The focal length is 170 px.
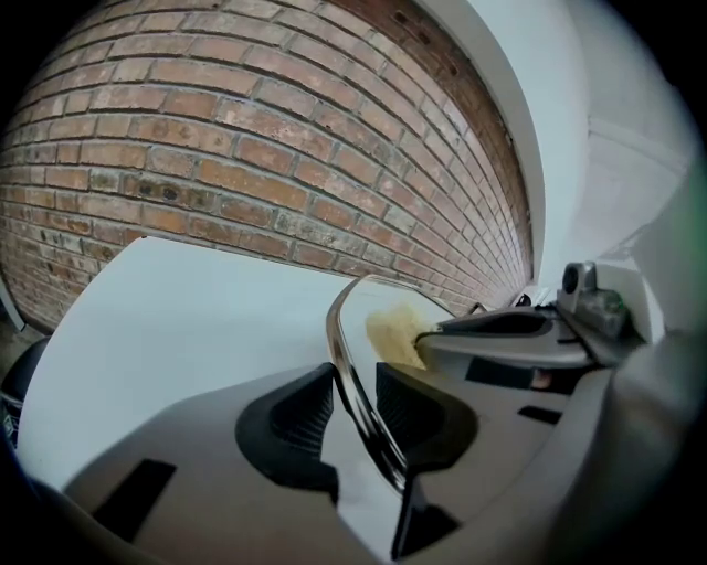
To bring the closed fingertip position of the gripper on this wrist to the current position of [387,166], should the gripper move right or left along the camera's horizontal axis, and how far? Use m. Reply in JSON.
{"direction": "right", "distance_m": 0.072}

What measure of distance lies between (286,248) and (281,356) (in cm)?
29.0

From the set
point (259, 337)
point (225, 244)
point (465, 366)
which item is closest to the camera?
point (465, 366)

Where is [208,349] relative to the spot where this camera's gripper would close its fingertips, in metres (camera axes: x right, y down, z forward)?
(-0.140, 0.008, 0.008)

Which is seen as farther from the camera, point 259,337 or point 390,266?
point 390,266

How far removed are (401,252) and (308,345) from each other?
439mm

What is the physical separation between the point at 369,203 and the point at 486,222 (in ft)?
2.018

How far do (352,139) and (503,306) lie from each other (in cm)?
263.7

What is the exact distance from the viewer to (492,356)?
0.065 metres

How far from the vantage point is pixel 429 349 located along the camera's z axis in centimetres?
10.0

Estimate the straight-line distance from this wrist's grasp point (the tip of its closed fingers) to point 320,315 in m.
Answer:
0.138

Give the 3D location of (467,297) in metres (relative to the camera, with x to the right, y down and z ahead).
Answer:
(0.780, 0.102, 1.010)

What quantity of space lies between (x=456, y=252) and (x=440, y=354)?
710 mm

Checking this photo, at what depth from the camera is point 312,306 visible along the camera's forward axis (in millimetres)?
241

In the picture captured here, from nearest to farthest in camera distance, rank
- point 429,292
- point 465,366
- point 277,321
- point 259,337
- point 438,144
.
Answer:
point 465,366 → point 259,337 → point 277,321 → point 438,144 → point 429,292

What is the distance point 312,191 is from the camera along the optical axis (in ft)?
1.076

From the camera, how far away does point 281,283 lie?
9.66 inches

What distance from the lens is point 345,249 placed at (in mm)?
446

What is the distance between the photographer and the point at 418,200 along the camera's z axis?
43.5 cm

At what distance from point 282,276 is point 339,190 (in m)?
0.233

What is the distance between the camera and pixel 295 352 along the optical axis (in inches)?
6.63

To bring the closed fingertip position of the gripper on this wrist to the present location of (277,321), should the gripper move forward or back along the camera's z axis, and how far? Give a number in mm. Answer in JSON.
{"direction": "forward", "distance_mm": 78}

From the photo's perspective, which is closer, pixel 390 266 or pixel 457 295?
pixel 390 266

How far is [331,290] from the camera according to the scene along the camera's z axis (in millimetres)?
296

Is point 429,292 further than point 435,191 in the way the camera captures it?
Yes

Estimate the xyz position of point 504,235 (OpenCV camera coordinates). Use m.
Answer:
(0.877, -0.274, 0.760)

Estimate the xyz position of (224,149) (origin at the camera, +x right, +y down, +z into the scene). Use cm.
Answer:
(-23.9, -24.8, 21.4)
